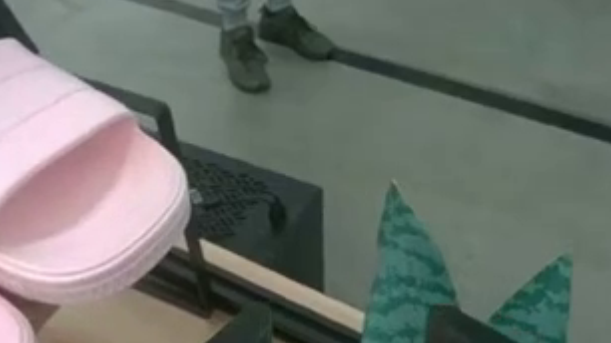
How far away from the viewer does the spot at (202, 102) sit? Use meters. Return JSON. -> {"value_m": 1.95}
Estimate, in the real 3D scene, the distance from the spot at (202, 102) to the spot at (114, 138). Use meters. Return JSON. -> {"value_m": 1.69}
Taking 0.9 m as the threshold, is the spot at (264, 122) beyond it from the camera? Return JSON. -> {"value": true}
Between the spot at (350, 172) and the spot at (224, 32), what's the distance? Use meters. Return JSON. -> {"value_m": 0.62}
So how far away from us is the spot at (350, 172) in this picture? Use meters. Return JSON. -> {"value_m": 1.71}
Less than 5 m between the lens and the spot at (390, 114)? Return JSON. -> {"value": true}
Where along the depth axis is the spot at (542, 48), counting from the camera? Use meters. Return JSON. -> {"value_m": 2.08}
